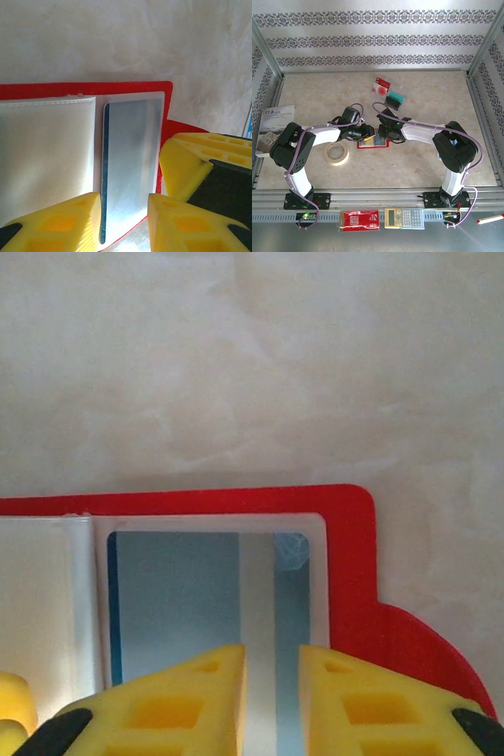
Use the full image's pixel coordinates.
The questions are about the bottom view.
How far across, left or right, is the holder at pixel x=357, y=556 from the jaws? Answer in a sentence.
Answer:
The left/right gap between the gripper fingers and the holder at pixel x=357, y=556 measures 2 centimeters to the right.
